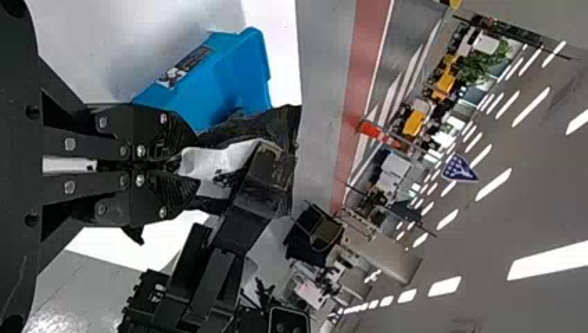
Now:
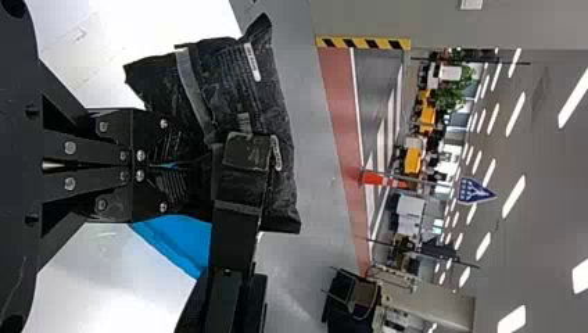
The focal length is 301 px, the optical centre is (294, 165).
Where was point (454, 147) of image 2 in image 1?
[457, 121]
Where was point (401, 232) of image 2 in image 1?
[379, 186]
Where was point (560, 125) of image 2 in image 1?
[568, 132]
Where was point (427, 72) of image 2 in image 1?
[463, 36]
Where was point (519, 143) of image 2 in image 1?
[522, 136]
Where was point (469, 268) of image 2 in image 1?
[427, 234]
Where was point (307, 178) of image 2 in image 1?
[308, 112]
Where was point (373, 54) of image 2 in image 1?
[417, 1]
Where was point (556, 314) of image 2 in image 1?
[483, 290]
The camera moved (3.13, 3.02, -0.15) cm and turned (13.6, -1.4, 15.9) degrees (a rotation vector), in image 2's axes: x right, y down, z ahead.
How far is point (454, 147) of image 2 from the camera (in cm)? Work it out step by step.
Match in image 1: (457, 121)
Lens distortion: small
With the camera's turn undone = (457, 121) rotated by (-13.6, 1.4, -15.9) degrees = (454, 148)
Parallax in y = 148 - 147 = 1 px, too small to triangulate
Depth ≈ 740.4 cm
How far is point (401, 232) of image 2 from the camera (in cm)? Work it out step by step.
Match in image 1: (379, 186)
Lens distortion: small
With the camera's turn undone = (379, 186) rotated by (-13.6, 1.4, -15.9) degrees = (403, 233)
Parallax in x = 403 - 401 = 2 px, too small to triangulate
Depth ≈ 804.2 cm
